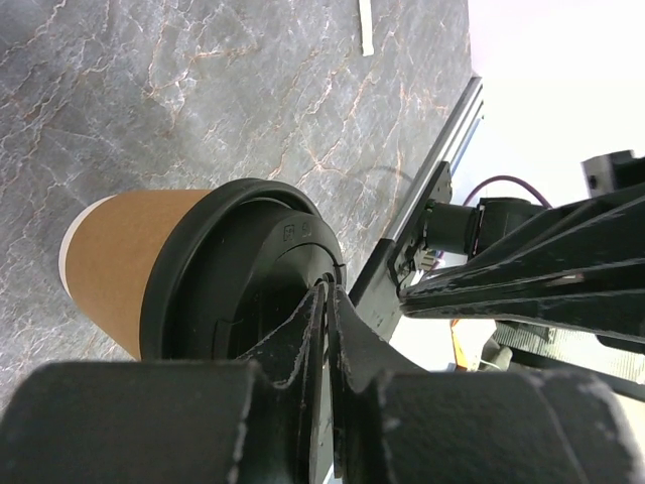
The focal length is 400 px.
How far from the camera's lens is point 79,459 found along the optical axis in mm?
30

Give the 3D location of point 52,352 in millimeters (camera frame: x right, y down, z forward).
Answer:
(-122, 48, 173)

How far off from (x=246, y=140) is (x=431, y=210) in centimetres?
31.9

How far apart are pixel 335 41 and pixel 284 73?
68mm

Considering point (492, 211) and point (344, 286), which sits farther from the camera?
point (492, 211)

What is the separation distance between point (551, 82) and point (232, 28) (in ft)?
1.90

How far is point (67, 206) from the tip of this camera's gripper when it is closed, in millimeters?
117

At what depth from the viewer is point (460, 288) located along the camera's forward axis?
0.456 feet

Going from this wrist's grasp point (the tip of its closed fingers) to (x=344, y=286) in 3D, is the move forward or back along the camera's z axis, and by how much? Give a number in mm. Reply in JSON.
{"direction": "forward", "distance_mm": 23}

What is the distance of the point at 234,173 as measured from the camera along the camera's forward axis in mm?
244

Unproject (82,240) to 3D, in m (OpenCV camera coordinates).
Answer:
(-0.098, -0.001, 0.156)

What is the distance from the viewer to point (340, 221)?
358 mm

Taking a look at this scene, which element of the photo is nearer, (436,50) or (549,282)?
(549,282)

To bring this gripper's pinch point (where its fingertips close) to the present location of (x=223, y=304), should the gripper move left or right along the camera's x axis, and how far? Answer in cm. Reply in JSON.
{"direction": "left", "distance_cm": 2.7}

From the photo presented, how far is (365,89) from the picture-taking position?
35.6 centimetres

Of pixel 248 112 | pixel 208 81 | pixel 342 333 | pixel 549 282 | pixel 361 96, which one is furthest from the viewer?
pixel 361 96

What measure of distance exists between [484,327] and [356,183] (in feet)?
2.14

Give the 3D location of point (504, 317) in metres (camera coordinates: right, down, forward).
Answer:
(0.059, 0.025, 0.132)

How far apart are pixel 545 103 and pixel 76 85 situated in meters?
0.69

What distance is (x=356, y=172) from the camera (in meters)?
0.37

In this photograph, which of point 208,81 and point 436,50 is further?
point 436,50

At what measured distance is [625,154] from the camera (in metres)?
0.15

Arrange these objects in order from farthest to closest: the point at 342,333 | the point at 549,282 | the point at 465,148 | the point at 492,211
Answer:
the point at 465,148, the point at 492,211, the point at 549,282, the point at 342,333

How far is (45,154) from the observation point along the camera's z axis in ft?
0.52

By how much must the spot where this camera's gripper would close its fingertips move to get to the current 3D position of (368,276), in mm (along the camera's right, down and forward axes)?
(45, 18, 281)

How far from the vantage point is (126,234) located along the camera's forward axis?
13.6 cm

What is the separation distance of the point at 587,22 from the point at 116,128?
0.62m
